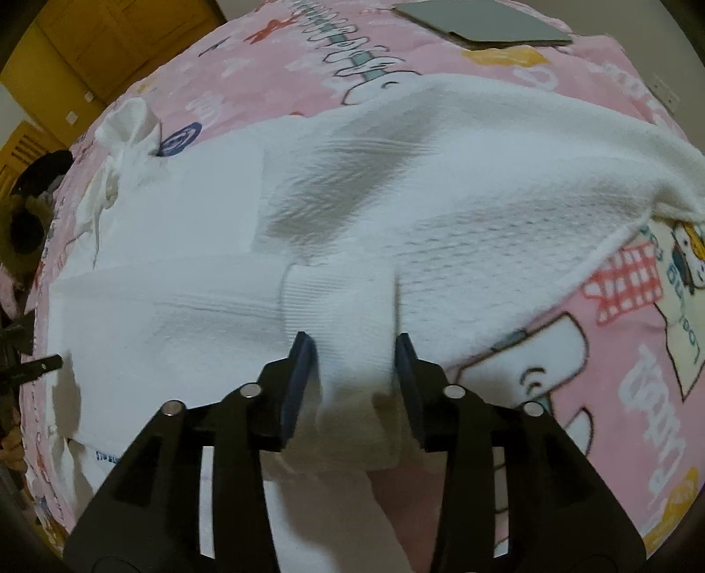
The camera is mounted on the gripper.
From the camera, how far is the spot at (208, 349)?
About 13.7 cm
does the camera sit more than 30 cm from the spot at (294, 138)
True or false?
False
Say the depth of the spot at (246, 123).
About 23.8 cm
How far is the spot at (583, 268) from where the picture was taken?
About 11.3 cm
